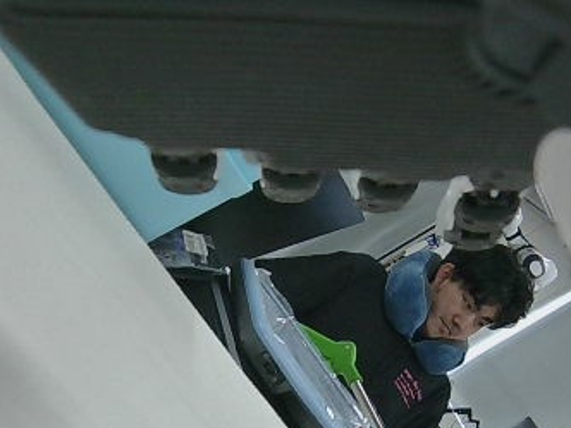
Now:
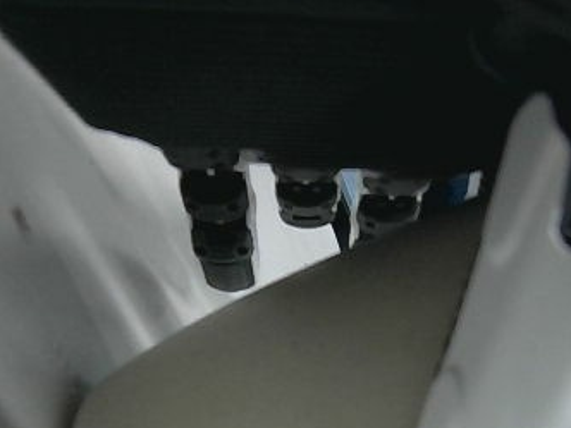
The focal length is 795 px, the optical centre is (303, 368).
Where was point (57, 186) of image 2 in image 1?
out of view
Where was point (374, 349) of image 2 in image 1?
out of view
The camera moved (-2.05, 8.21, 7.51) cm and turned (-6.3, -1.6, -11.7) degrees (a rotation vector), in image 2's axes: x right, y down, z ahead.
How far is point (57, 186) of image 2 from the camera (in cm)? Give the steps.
Match in image 1: out of view, so can't triangulate
Estimated depth: about 19.1 cm
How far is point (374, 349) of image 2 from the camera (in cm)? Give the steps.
Match in image 1: out of view, so can't triangulate
Estimated depth: about 11.3 cm
